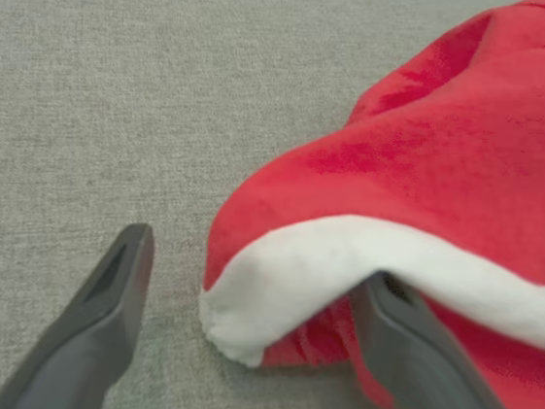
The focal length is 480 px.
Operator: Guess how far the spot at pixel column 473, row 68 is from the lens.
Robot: ~0.137m
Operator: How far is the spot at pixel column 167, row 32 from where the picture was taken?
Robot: ~0.215m
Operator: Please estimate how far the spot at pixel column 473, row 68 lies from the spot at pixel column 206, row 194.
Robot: ~0.087m
